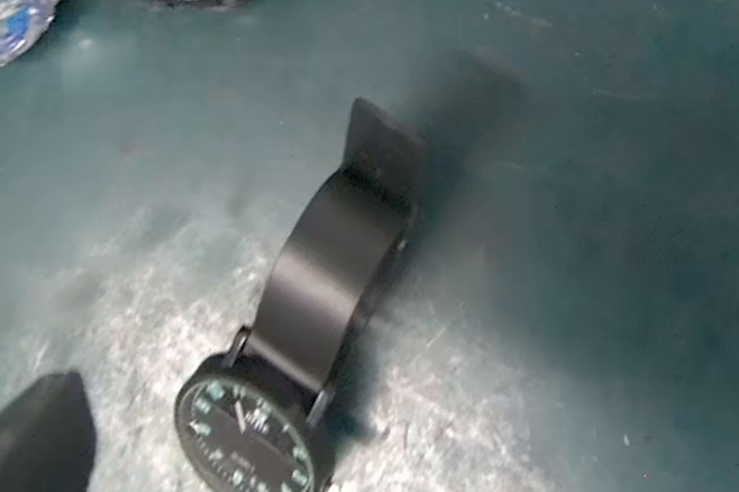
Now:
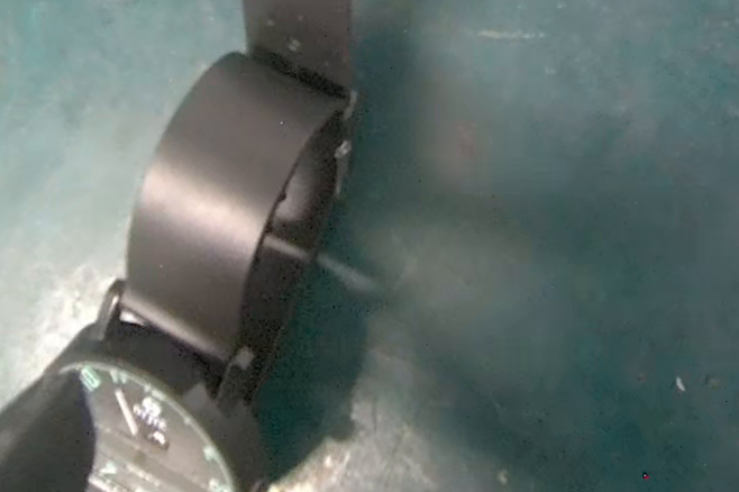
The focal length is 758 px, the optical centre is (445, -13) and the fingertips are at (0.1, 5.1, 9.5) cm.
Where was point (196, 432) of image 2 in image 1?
[291, 436]
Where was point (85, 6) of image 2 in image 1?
[214, 104]
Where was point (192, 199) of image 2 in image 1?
[308, 280]
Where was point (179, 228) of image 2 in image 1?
[297, 299]
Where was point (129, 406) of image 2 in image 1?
[243, 413]
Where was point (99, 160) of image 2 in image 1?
[214, 222]
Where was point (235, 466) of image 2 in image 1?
[316, 463]
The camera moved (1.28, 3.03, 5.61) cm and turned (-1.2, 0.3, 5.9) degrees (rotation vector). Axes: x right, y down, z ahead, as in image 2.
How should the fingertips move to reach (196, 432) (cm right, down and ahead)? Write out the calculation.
Same point in image 1: (291, 436)
Lens distortion: small
Without the rotation = (291, 436) rotated by (1.2, -0.3, -5.9) degrees = (334, 429)
Shift in x = 334 − 196 = 138 px
Pixels from centre = 334 − 445 = -111 px
Depth = (focal length × move right − pixels from centre × move ahead) ÷ shift = (758 × 1.28 − (-111) × 5.61) ÷ 138 = (970.24 − (-622.71)) ÷ 138 = 1592.95 ÷ 138 = 11.5 cm
Right of the camera ≈ -3.8 cm
Down from the camera ≈ 6.3 cm
Offset = (right, down, depth) − fingertips = (-3.8, 6.3, 11.5) − (0.1, 5.1, 9.5) = (-3.9, 1.2, 2.0) cm
Is that point where the fingertips would close? no
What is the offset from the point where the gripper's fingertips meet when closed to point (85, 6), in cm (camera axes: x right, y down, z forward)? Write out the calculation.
Same point in image 1: (214, 104)
Lens distortion: small
Without the rotation = (214, 104) rotated by (1.2, -0.3, -5.9) degrees = (223, 111)
Shift in x = 223 − 85 = 138 px
Pixels from centre = 223 − 445 = -222 px
Depth = (focal length × move right − pixels from centre × move ahead) ÷ shift = (758 × 1.28 − (-222) × 5.61) ÷ 138 = (970.24 − (-1245.42)) ÷ 138 = 2215.66 ÷ 138 = 16.1 cm
Right of the camera = (x − centre x) × depth ÷ focal length = (85 − 445) × 16.1 ÷ 758 = -7.6 cm
Down from the camera = (y − centre y) × depth ÷ focal length = (6 − (-13)) × 16.1 ÷ 758 = 0.4 cm
Offset = (right, down, depth) − fingertips = (-7.6, 0.4, 16.1) − (0.1, 5.1, 9.5) = (-7.7, -4.7, 6.6) cm
Is that point where the fingertips would close? no
